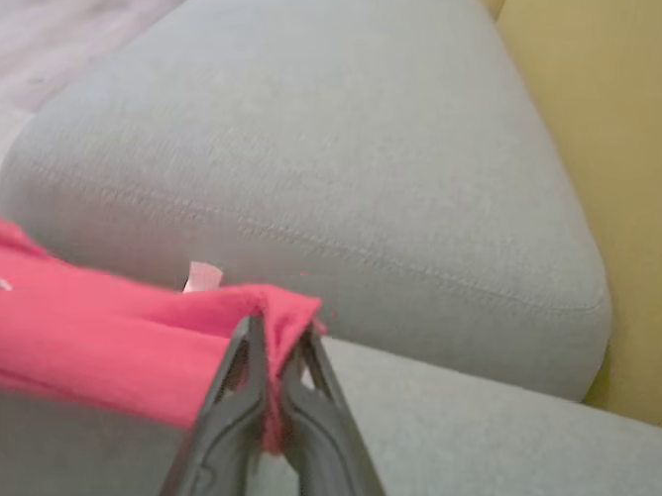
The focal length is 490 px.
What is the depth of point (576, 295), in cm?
39.2
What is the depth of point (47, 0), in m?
1.563
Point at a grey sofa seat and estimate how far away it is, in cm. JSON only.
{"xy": [301, 144], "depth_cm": 42.5}
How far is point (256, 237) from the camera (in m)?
0.381
